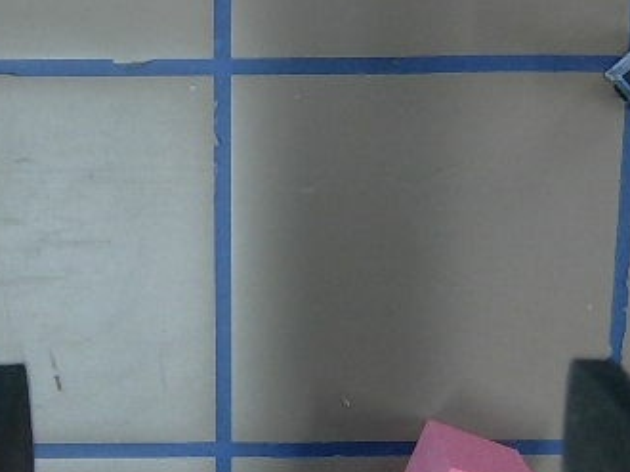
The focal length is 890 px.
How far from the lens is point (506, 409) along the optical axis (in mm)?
573

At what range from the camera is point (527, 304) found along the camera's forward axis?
21.95 inches

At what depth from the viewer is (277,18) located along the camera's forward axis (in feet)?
1.654

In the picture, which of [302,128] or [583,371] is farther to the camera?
[302,128]

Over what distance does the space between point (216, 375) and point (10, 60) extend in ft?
0.740

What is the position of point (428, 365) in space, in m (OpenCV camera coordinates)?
(0.068, 0.078, 0.562)

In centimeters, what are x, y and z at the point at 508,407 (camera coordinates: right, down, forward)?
(11.8, 10.5, 57.2)

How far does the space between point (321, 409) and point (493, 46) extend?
0.241m

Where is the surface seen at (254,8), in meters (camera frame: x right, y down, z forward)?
(-0.034, -0.130, 0.502)

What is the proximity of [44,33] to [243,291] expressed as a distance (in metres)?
0.192

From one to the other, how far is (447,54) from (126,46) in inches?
7.28

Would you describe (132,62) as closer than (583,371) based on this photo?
No

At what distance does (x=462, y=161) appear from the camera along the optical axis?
533mm

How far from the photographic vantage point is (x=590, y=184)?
0.543 meters

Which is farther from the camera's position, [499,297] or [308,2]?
[499,297]

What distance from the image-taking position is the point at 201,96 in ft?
1.676

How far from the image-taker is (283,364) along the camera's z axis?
0.554 meters

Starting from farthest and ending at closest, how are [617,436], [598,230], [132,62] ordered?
[598,230]
[132,62]
[617,436]

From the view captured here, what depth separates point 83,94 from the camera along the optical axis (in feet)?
1.656

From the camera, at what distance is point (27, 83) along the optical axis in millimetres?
500

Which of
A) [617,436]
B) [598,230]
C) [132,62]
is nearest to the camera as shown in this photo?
[617,436]

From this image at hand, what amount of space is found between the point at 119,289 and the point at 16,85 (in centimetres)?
13.6

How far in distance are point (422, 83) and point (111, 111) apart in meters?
0.182
